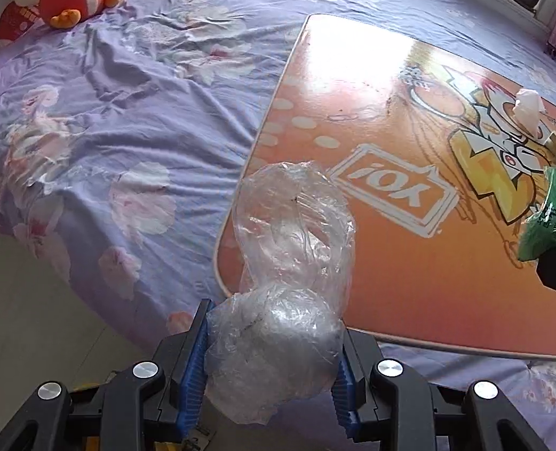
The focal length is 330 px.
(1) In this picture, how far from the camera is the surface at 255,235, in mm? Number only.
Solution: 102
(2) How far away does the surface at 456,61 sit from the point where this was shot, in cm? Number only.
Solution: 34.1
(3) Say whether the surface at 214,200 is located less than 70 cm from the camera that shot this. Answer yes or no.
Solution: yes
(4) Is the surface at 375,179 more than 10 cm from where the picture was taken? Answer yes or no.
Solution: yes
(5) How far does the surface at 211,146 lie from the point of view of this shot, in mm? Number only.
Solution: 528
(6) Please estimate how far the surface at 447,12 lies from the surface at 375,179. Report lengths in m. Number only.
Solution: 1.415
